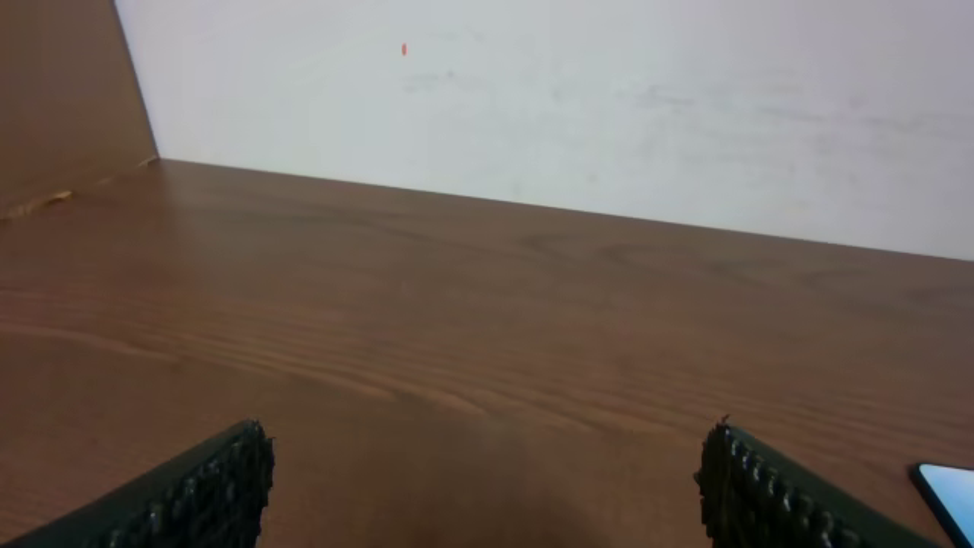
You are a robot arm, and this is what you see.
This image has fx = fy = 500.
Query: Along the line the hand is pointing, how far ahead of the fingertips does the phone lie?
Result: Roughly 5.3 inches
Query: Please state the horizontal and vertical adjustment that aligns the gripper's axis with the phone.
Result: 10.6 inches to the right, 6.5 inches down
